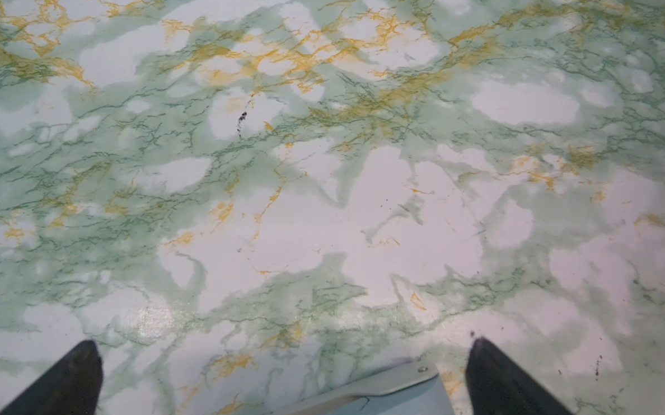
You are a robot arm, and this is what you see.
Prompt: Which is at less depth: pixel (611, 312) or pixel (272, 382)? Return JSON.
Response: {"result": "pixel (272, 382)"}

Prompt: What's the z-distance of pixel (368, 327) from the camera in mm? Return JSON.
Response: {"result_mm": 268}

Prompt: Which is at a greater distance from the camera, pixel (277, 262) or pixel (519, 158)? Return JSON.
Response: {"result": "pixel (519, 158)"}

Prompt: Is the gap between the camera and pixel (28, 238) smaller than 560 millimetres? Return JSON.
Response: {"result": true}

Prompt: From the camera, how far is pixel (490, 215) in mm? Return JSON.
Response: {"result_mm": 296}

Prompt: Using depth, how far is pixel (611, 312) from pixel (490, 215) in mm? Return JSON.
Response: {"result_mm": 93}

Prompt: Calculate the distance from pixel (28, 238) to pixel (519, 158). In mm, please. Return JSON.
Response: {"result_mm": 367}

